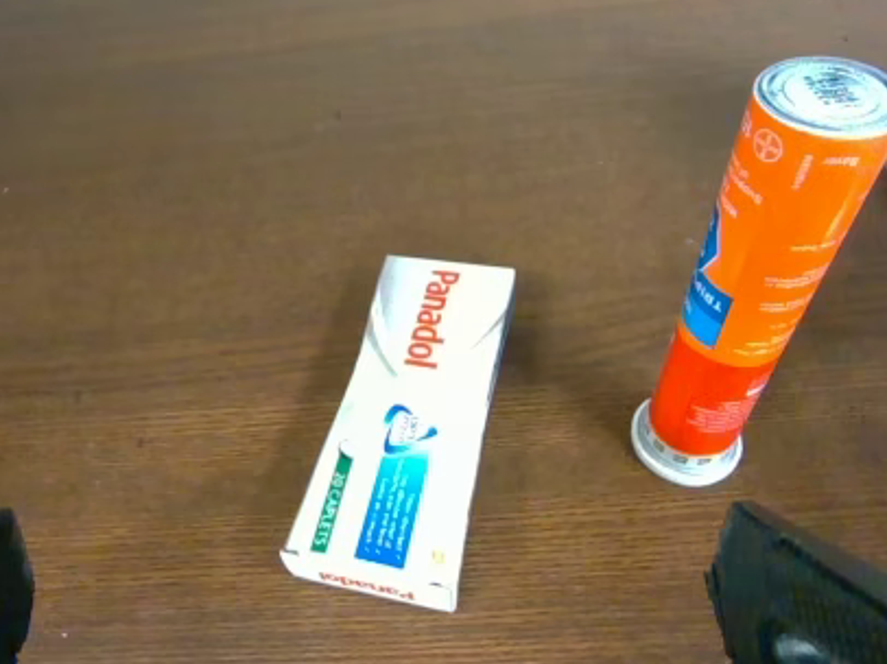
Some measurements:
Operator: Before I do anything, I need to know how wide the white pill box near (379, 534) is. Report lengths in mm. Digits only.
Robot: 46
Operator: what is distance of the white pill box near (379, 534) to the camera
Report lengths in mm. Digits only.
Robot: 203
